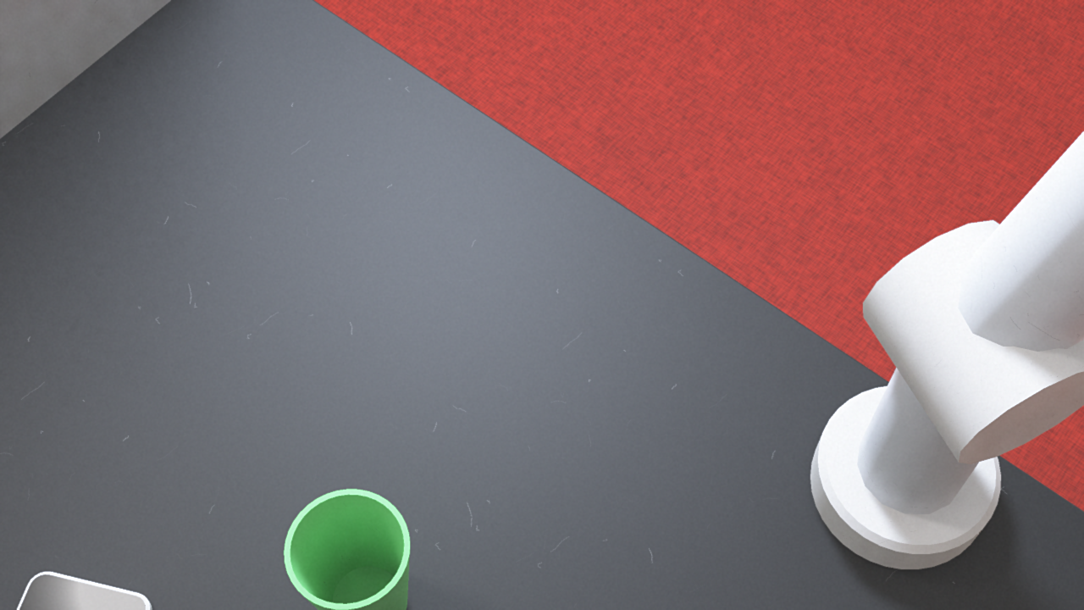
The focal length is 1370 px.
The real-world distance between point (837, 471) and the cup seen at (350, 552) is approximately 286 mm.
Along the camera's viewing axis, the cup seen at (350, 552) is 787 mm out.
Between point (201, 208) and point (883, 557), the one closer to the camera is point (883, 557).
